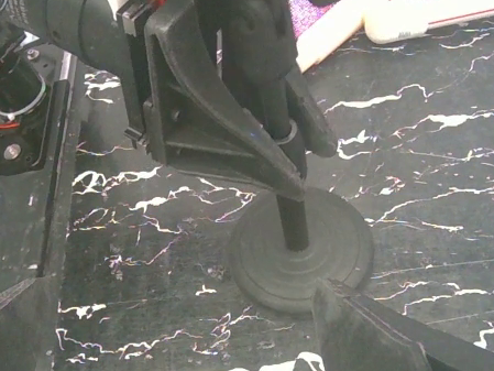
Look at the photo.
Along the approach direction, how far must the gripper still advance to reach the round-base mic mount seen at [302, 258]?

13.3 cm.

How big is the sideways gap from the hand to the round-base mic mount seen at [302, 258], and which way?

Right: 9.2 cm.

